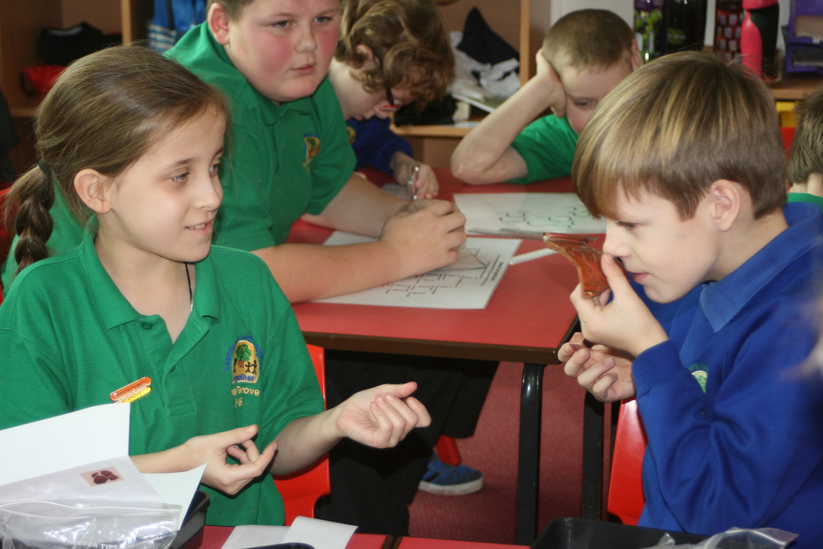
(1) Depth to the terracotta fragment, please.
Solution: 118cm
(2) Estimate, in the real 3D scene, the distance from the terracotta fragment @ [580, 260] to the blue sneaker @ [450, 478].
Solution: 74cm
